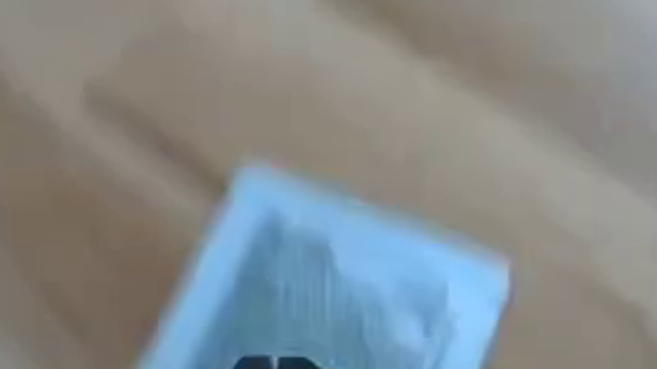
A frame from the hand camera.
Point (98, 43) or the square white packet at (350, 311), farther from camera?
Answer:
I'd go with point (98, 43).
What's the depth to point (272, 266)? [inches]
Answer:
About 5.6 inches.
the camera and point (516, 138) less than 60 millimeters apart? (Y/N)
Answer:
N
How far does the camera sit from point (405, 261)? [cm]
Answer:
The camera is 14.3 centimeters from point (405, 261).
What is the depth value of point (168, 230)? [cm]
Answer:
Estimated at 14.7 centimeters.
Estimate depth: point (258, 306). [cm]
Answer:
13.8 centimeters or so.
